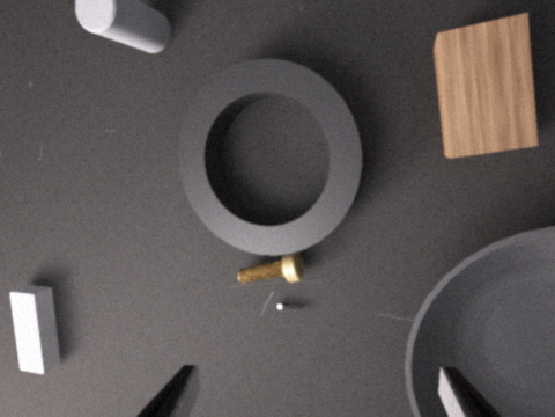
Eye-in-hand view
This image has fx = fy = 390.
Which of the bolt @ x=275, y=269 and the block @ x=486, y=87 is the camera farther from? bolt
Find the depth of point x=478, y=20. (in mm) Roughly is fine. 197
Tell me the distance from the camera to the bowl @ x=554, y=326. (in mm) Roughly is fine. 204
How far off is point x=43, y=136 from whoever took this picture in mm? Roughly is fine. 302
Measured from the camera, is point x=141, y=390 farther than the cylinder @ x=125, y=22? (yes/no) Yes.
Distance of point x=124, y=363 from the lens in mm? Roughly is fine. 312
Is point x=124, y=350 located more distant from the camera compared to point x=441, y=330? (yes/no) Yes.
